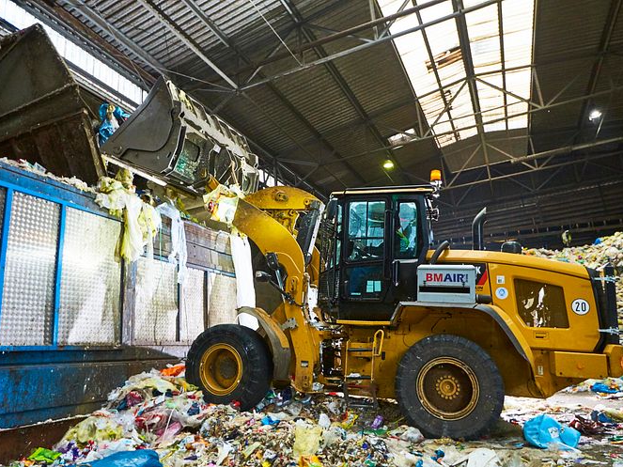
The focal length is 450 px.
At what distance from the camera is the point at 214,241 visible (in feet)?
21.6

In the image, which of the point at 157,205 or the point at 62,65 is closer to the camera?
the point at 62,65

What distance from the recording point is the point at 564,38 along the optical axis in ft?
28.9

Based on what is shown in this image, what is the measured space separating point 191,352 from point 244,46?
5180 millimetres

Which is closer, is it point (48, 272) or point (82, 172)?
point (48, 272)

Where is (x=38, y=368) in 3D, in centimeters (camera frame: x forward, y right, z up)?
(378, -230, -114)

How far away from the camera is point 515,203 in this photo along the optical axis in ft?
51.3

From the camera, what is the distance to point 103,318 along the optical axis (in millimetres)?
4528

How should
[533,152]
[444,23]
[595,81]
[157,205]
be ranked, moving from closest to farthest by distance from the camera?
[157,205] → [444,23] → [595,81] → [533,152]

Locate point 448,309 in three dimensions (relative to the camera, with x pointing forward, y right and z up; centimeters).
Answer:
(400, 123, -68)

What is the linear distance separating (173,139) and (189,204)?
1516 millimetres

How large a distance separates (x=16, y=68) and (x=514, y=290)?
18.0 ft

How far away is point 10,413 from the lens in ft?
11.5

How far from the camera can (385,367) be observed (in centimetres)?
407

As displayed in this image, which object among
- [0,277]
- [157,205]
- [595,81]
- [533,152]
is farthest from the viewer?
[533,152]

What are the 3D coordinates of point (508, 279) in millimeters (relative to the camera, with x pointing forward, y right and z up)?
(3927, 1744, -407)

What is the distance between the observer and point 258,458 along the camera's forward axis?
3.04 m

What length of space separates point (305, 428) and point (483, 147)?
11.6 metres

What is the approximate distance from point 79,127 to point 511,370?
4.79m

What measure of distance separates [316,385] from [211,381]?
3.33ft

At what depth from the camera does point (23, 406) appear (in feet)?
11.8

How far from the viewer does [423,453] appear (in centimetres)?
319

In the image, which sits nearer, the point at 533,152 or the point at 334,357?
the point at 334,357
